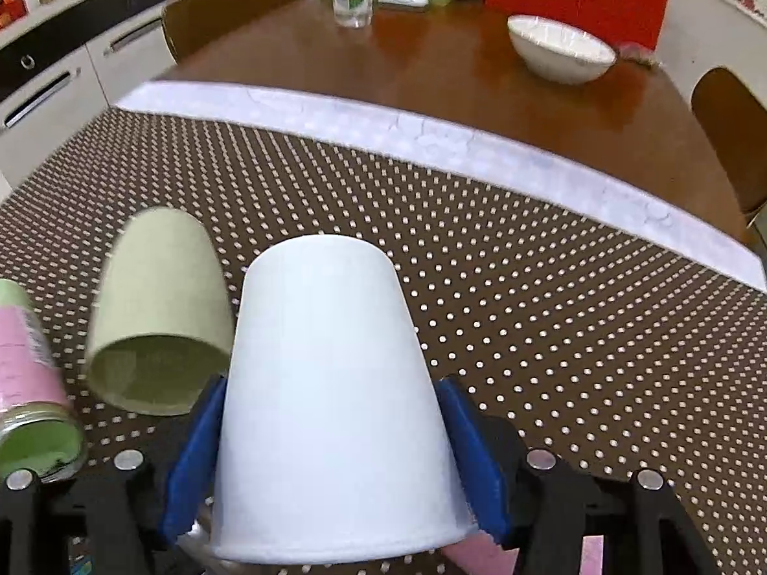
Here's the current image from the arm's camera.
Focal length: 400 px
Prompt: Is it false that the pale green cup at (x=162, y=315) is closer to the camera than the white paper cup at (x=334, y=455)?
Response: yes

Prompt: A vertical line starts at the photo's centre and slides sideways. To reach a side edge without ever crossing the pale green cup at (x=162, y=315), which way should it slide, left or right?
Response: right

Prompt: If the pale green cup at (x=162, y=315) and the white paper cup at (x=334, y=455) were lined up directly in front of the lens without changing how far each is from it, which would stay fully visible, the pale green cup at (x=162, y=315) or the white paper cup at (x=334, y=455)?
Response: the white paper cup

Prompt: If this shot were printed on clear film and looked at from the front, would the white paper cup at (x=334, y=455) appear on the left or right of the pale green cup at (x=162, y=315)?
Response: right

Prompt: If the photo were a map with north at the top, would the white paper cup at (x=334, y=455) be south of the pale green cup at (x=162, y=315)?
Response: yes

